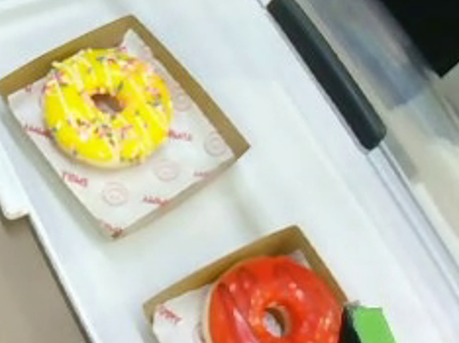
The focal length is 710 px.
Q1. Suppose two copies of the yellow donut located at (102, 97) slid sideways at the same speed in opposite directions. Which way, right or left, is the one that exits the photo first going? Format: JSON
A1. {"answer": "left"}

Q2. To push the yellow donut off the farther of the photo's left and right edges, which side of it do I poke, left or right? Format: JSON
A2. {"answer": "left"}

